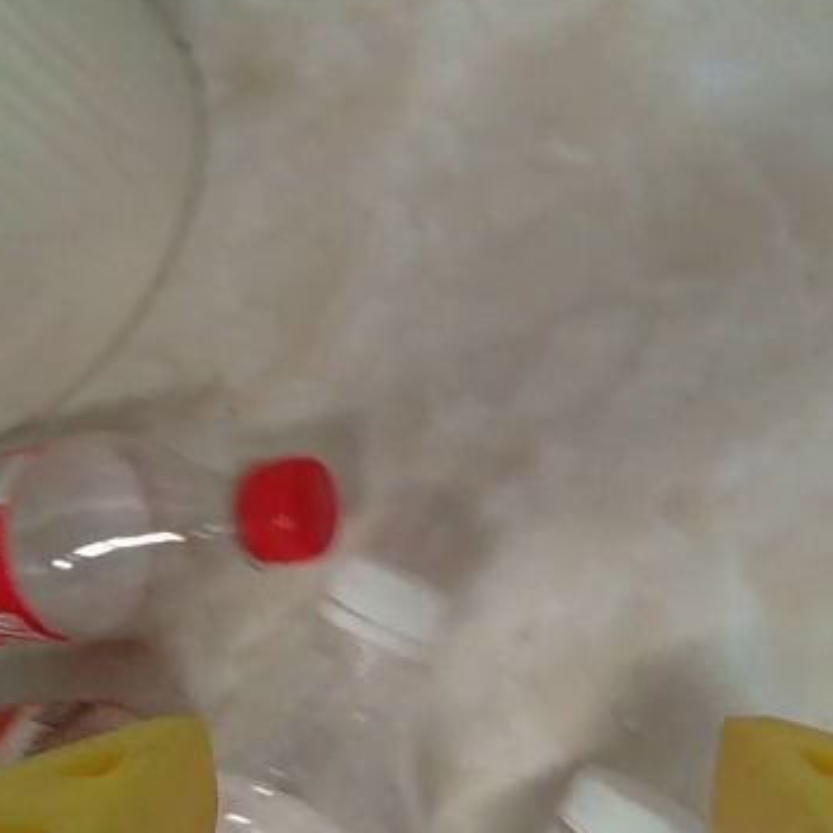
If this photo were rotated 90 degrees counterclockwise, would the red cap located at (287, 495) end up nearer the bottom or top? Bottom.
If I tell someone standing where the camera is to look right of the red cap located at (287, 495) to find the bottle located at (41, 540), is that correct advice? No.
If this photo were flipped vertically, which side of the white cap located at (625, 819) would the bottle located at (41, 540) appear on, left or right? Left.
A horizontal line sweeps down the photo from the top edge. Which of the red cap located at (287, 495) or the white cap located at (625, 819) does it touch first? The red cap.
